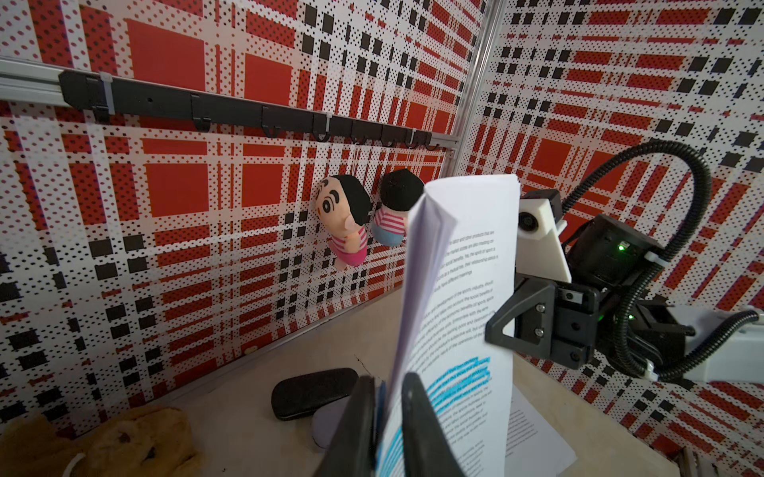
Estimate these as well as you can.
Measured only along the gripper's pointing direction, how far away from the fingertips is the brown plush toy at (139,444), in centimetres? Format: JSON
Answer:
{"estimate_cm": 11.7}
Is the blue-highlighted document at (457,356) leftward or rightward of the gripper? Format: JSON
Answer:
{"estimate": "right"}
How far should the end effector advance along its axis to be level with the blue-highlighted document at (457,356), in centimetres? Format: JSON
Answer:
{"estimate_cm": 8.0}
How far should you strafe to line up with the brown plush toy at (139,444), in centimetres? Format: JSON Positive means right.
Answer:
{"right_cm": -29.4}
